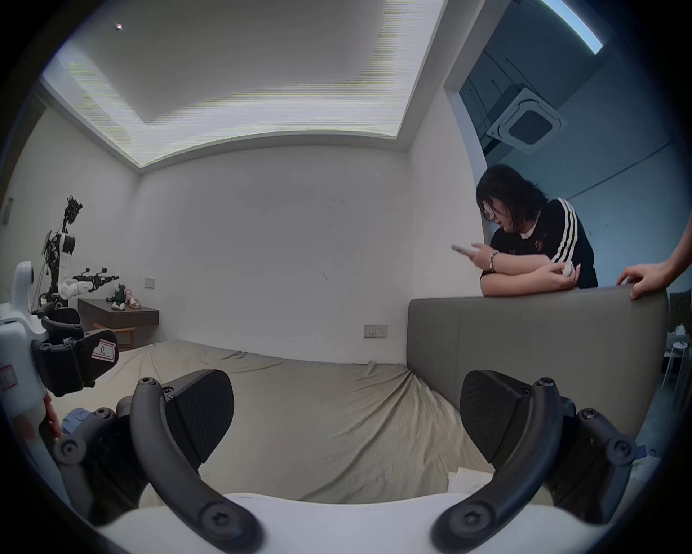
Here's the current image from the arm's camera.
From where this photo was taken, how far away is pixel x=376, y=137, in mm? 1529 millimeters
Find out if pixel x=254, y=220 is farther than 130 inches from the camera nope
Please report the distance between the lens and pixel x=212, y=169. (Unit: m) 1.585 meters
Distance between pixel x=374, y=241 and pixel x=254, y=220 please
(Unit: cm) 99.3 centimeters
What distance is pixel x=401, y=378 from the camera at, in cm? 115.2 centimeters
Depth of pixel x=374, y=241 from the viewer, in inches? 61.9 inches
